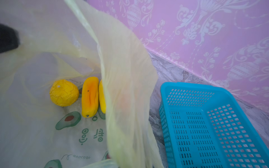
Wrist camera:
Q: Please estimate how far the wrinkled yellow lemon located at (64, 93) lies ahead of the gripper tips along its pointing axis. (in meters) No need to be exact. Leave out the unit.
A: 0.15
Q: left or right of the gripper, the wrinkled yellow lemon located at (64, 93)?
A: left
